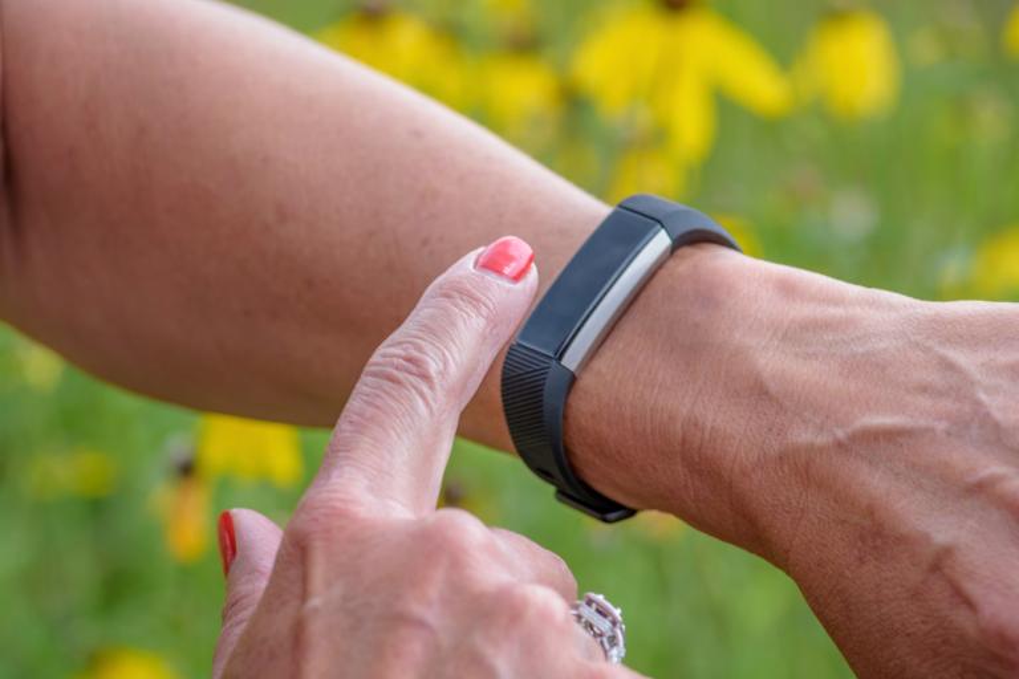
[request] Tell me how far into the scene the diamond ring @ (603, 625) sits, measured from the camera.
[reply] About 44.9 cm.
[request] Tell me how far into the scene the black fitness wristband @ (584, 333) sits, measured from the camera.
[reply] About 53.1 cm.
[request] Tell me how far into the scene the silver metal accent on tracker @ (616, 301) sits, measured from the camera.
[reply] About 53.5 cm.
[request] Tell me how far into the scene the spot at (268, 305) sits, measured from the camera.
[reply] About 57.0 cm.
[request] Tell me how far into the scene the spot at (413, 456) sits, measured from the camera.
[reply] About 44.0 cm.
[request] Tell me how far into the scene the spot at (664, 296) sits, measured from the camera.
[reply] About 53.9 cm.
